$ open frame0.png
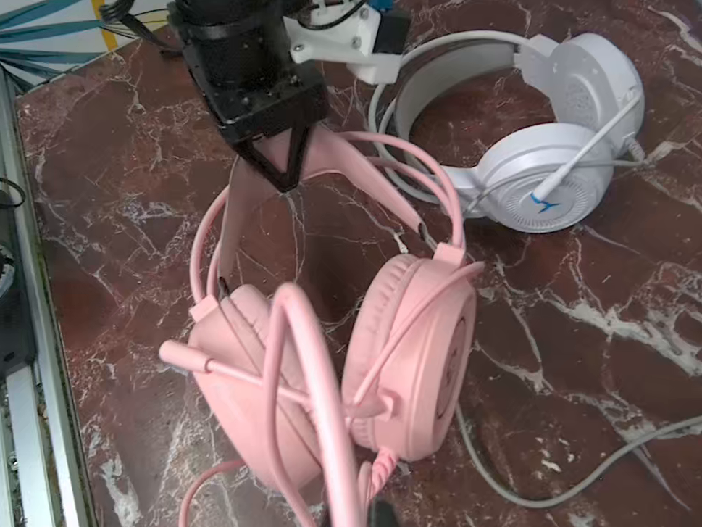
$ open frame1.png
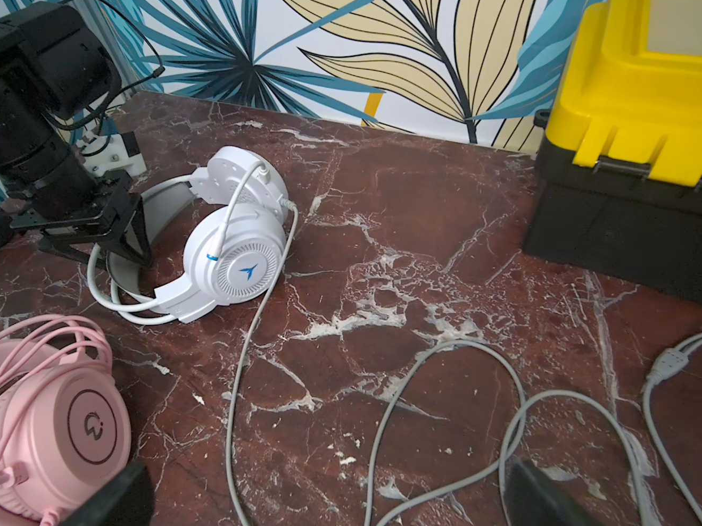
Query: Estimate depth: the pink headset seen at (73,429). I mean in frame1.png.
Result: About 23.4 centimetres
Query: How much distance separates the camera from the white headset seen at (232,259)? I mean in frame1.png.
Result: About 31.3 centimetres
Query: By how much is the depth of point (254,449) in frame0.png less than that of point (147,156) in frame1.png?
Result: 32.3 centimetres
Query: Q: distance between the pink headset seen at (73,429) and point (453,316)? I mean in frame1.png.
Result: About 31.5 centimetres
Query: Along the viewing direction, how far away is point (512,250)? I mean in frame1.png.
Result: About 38.5 centimetres
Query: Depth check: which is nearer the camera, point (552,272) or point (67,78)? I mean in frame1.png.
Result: Point (67,78)
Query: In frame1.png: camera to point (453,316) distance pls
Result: About 34.6 centimetres
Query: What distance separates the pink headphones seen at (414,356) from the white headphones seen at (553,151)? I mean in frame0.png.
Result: About 19.1 centimetres
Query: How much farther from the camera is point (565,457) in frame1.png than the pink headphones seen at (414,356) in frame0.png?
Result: 4.3 centimetres
